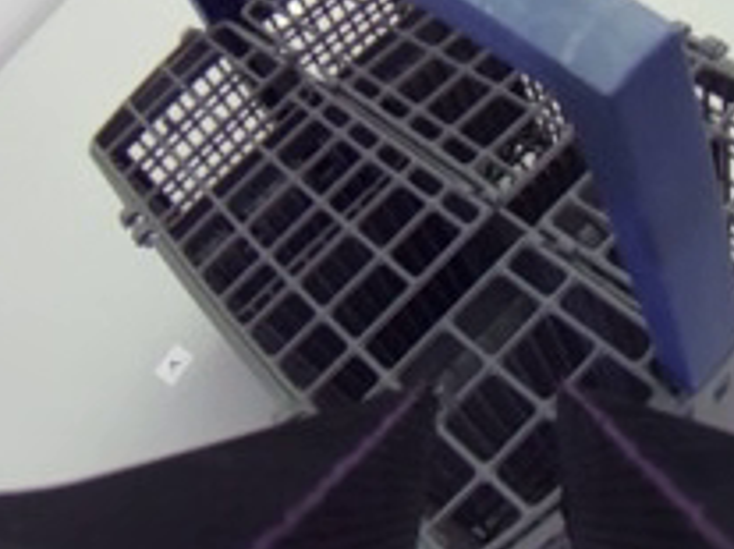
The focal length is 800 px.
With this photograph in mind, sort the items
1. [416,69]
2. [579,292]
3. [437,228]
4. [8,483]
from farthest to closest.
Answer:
1. [8,483]
2. [416,69]
3. [437,228]
4. [579,292]

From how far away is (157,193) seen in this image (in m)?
0.263

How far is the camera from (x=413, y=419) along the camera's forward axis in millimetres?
100

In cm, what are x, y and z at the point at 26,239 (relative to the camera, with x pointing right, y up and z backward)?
(-21.6, 1.8, -47.7)

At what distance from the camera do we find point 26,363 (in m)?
0.421

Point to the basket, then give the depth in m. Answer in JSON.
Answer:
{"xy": [423, 221], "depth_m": 0.214}

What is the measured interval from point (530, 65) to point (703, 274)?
2.33 inches

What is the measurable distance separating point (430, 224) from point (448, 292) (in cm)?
1.9

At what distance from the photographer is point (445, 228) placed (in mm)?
214

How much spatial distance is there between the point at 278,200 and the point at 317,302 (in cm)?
4.0

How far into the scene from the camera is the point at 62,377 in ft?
1.330

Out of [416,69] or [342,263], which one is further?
[416,69]

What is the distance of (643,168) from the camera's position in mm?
113

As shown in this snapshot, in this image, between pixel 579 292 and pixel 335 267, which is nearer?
pixel 579 292

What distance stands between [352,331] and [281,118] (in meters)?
0.084

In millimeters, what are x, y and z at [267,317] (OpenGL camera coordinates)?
(-27, -12, -219)

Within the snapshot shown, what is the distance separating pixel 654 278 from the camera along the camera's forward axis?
0.135 metres

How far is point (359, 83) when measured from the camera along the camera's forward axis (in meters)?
0.252
